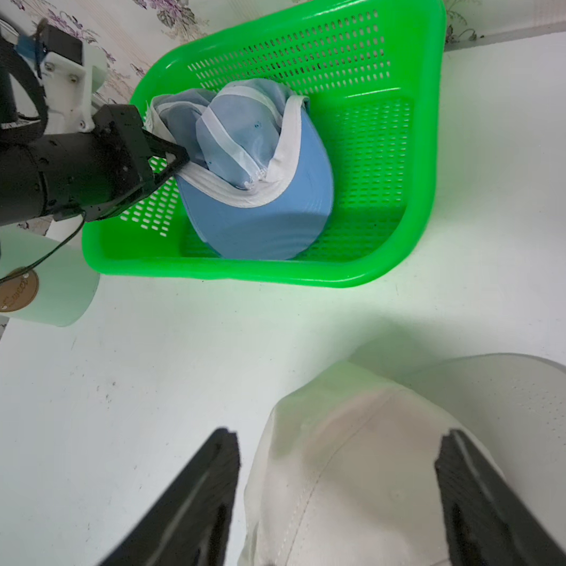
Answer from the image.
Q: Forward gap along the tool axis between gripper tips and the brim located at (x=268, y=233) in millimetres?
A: Along the gripper's pointing direction, the brim located at (x=268, y=233) lies ahead of the fingertips by 289mm.
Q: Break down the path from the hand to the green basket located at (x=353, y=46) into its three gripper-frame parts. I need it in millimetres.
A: Measured from the fingertips in the gripper frame, the green basket lies 20mm to the right, 91mm up and 350mm forward.
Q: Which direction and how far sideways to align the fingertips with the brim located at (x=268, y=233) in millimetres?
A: Lining my fingers up with the brim located at (x=268, y=233) takes a sideways move of 70mm to the left.
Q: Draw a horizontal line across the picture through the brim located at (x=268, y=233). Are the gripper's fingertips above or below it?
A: The gripper's fingertips appear below the brim located at (x=268, y=233) in the picture.
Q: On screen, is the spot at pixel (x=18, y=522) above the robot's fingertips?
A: No.
